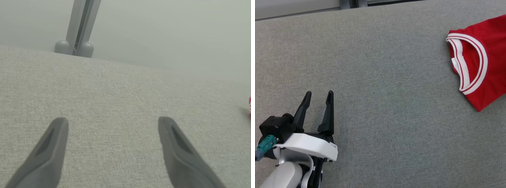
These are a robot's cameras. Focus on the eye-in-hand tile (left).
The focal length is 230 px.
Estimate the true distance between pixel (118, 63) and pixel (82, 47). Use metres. 0.314
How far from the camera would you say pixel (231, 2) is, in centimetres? 71.0
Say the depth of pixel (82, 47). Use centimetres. 64.6
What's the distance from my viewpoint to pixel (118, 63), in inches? 14.4
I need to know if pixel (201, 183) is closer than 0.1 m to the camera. yes
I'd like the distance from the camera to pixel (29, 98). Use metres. 0.225
